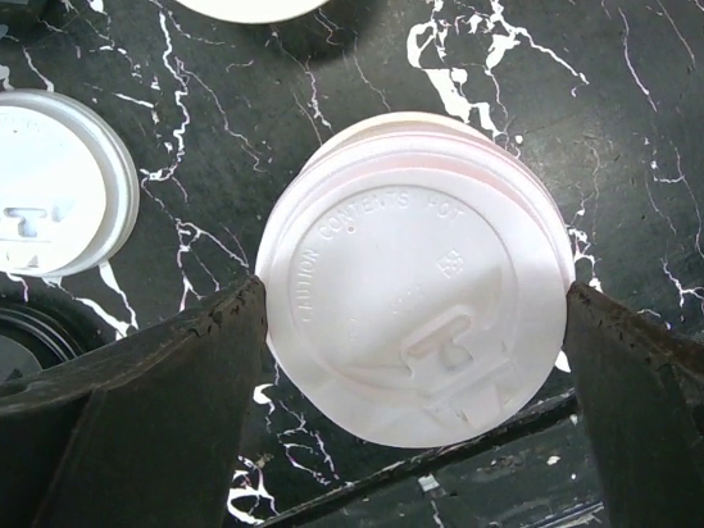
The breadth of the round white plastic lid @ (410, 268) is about 0.084 meters.
